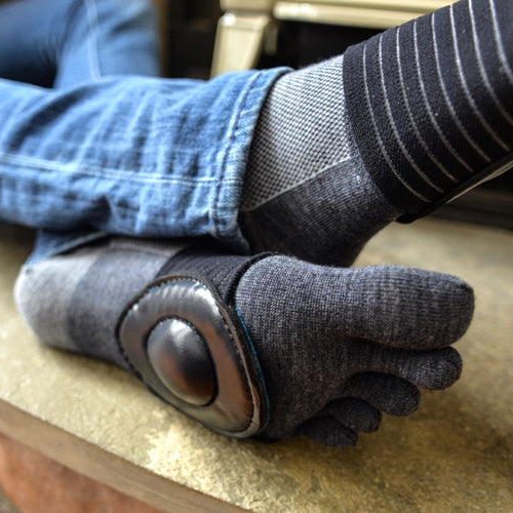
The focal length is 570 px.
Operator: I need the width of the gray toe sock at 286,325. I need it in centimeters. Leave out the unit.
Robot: 9.3
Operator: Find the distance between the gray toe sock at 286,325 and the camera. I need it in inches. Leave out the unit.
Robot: 11.5
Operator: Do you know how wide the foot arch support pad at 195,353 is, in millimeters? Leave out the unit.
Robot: 62
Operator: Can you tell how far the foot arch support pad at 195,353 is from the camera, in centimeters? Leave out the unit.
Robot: 30.5
